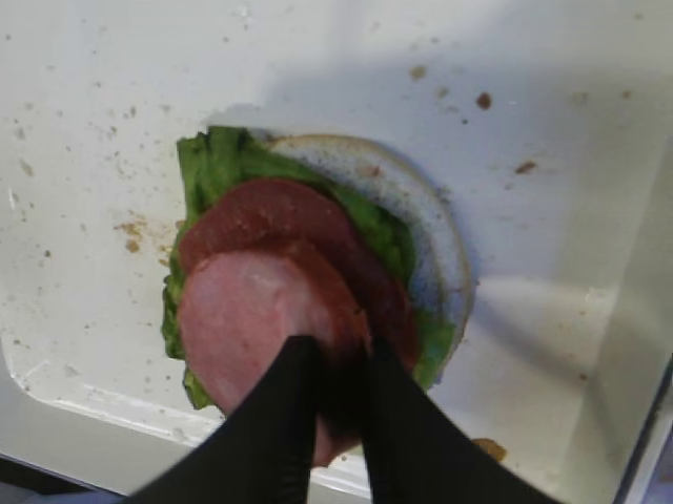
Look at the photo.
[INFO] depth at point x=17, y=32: 6.7 inches
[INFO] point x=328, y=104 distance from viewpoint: 5.9 inches
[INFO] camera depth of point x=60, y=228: 7.7 inches
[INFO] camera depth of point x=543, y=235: 5.7 inches
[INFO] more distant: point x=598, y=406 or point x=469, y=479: point x=598, y=406
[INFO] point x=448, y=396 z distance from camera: 6.9 inches
